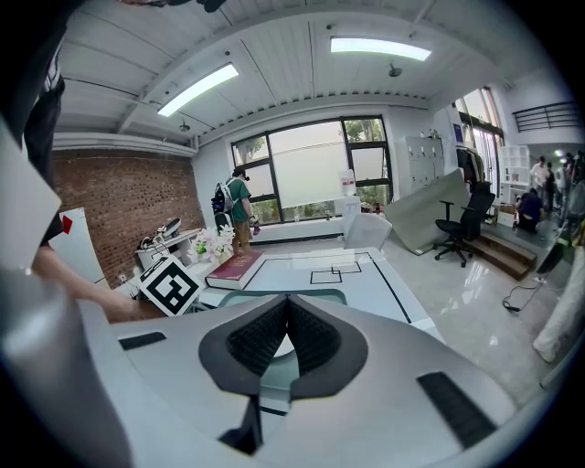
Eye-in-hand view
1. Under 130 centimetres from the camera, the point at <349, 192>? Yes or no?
No
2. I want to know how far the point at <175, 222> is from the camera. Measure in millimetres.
2023 millimetres
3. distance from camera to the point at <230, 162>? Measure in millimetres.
2932 millimetres
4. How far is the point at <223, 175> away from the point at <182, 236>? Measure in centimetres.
167.3 centimetres
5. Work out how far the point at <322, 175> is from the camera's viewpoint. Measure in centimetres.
287.2 centimetres
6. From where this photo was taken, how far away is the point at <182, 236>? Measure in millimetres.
2175 millimetres
